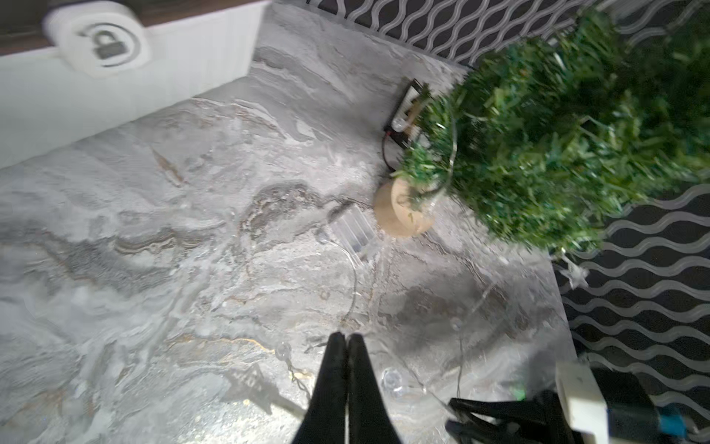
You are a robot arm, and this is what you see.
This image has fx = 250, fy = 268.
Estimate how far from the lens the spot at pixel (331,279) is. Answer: The spot at pixel (331,279) appears at a camera distance of 35.2 centimetres.
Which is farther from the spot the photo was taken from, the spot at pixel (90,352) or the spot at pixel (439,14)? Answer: For the spot at pixel (90,352) versus the spot at pixel (439,14), the deeper object is the spot at pixel (439,14).
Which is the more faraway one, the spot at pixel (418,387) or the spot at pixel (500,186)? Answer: For the spot at pixel (418,387) versus the spot at pixel (500,186), the deeper object is the spot at pixel (418,387).
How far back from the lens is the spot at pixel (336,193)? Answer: The spot at pixel (336,193) appears at a camera distance of 38.9 centimetres.
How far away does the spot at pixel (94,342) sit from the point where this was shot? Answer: The estimated depth of the spot at pixel (94,342) from the camera is 23.1 centimetres.
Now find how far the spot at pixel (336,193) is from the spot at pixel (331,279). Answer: The actual distance between the spot at pixel (331,279) and the spot at pixel (336,193) is close to 12.2 centimetres.
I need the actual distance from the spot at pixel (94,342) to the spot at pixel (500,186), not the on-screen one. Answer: Straight-line distance, the spot at pixel (94,342) to the spot at pixel (500,186): 39.2 centimetres.
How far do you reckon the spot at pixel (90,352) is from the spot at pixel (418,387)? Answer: The estimated distance from the spot at pixel (418,387) to the spot at pixel (90,352) is 39.4 centimetres.
